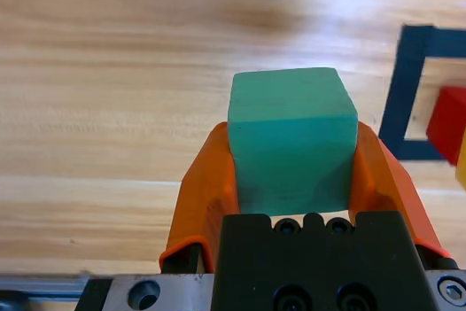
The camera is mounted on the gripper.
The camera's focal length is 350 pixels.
To set a cup down as far from the red cube @ [461, 106] as possible, which side of the image should it go on, right or left?
Options: left | right
left
Suppose someone stood far beyond both objects, looking straight back toward the camera. Which would be nearer to them, the red cube @ [461, 106] or the green cube @ [291, 117]?
Options: the red cube | the green cube
the red cube
Suppose each object is pasted where the other one was. Is the red cube @ [461, 106] now to the right or left of the green cube @ [291, 117]?
Options: right | left
left
If the rule is 'grab the red cube @ [461, 106] unless it is closer to the camera than the green cube @ [291, 117]', should the red cube @ [461, 106] be grabbed?
Options: no | yes
yes
